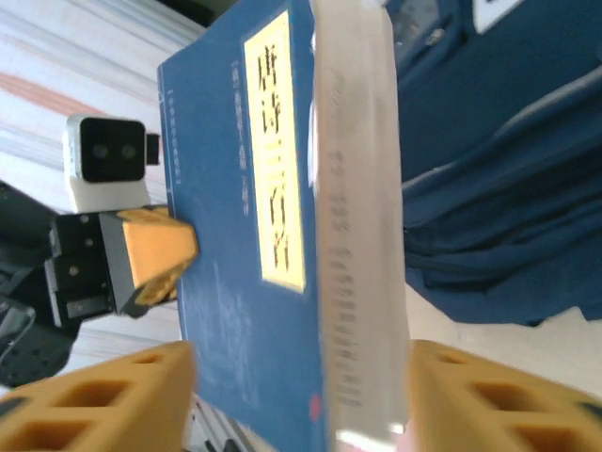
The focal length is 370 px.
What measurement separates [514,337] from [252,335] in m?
0.23

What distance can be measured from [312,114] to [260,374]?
4.31 inches

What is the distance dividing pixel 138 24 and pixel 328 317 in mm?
822

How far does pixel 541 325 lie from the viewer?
27.5 centimetres

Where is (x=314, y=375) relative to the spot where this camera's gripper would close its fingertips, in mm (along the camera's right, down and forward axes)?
(5, 20, 37)

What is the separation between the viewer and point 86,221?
225 mm

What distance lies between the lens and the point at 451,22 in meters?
0.37

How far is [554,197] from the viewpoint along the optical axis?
0.23m

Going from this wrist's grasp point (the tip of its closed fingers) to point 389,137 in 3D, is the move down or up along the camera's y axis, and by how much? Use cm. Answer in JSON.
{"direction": "up", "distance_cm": 6.2}

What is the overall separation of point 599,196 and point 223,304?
0.22 metres

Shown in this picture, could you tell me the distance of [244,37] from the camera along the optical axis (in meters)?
0.14

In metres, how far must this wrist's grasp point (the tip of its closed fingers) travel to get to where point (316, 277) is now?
0.03

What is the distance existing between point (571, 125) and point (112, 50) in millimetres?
775

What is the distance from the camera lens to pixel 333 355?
12.5 cm

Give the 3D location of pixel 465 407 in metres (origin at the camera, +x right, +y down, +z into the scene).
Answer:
(0.029, 0.032, 0.064)

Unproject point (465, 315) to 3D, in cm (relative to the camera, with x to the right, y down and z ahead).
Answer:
(12.8, 7.1, 28.3)

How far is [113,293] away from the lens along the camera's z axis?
0.22 meters

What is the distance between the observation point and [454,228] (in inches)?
11.98

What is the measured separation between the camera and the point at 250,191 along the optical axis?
0.15 metres

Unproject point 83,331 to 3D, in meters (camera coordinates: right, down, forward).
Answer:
(-0.419, 0.210, 0.714)

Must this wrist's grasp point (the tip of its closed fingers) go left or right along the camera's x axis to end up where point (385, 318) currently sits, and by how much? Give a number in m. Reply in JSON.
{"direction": "right", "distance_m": 0.028}

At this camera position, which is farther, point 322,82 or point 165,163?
point 165,163

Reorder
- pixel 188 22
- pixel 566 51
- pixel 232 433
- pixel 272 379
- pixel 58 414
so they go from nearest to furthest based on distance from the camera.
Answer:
pixel 58 414 < pixel 272 379 < pixel 566 51 < pixel 232 433 < pixel 188 22

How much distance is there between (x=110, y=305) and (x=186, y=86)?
14.5cm

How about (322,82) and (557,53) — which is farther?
(557,53)

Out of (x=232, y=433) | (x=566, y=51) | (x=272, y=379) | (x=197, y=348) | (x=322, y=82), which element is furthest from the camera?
(x=232, y=433)

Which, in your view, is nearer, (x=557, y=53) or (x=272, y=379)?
(x=272, y=379)
